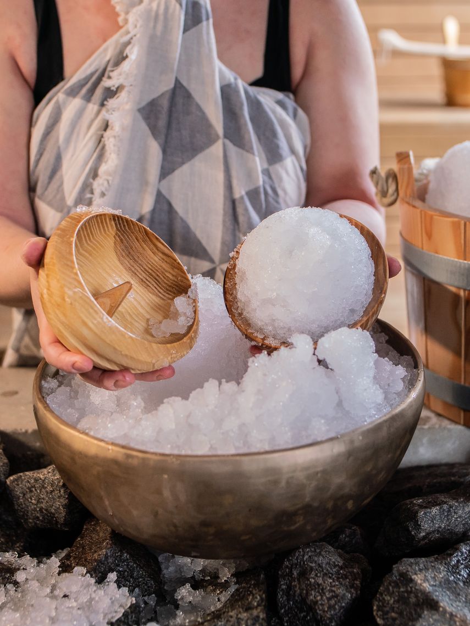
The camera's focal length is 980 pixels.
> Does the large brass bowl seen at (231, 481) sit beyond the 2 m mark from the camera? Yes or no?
No.
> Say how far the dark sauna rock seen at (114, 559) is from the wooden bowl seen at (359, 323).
Somewhere around 0.334 m.
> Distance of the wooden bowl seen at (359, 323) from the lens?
That's 0.959 m.
